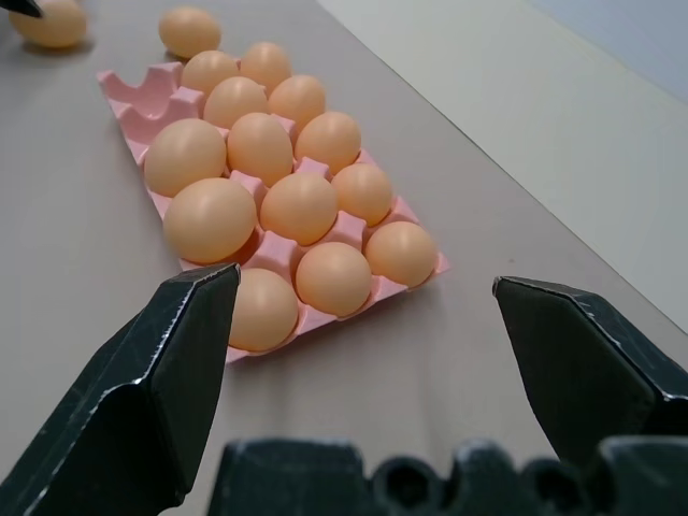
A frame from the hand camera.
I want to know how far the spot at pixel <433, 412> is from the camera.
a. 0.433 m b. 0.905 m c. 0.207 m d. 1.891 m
c. 0.207 m
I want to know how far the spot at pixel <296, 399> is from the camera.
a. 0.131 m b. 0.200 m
b. 0.200 m
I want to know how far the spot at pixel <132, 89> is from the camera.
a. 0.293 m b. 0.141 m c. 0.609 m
a. 0.293 m
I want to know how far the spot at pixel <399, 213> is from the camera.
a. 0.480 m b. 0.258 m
b. 0.258 m
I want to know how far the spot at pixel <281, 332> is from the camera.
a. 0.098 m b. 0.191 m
b. 0.191 m
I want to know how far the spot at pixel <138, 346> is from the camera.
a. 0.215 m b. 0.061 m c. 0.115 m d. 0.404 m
b. 0.061 m
